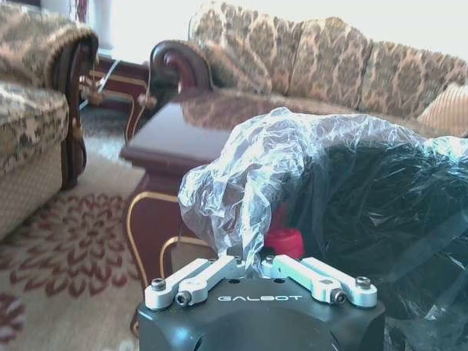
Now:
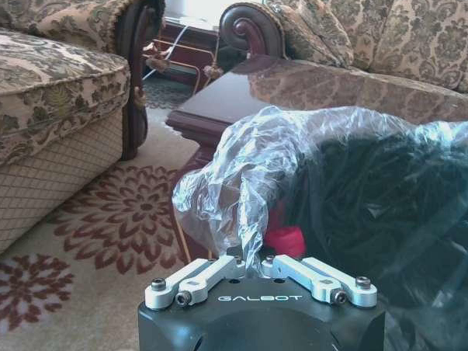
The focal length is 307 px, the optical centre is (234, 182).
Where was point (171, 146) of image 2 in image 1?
[110, 173]
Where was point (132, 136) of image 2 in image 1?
[71, 166]
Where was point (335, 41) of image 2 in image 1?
[255, 72]
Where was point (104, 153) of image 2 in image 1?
[44, 185]
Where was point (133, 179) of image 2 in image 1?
[75, 208]
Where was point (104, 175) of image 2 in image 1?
[45, 206]
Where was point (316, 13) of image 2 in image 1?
[237, 48]
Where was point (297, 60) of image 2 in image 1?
[224, 89]
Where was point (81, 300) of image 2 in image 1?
[35, 327]
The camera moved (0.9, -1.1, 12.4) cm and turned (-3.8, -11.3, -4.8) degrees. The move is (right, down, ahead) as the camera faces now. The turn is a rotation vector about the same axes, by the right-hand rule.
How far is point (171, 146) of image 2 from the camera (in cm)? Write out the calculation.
Same point in image 1: (110, 173)
Lens distortion: small
Without the rotation = (110, 173) rotated by (3.8, 11.3, 4.8) degrees = (177, 146)
Disparity in x = 177 − 171 = 6 px, too small to triangulate
Estimated depth ≈ 147.1 cm
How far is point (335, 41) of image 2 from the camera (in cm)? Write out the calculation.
Same point in image 1: (255, 72)
Lens distortion: small
Without the rotation = (255, 72) rotated by (3.8, 11.3, 4.8) degrees = (330, 49)
Disparity in y = 49 − 41 = 8 px, too small to triangulate
Estimated depth ≈ 148.4 cm
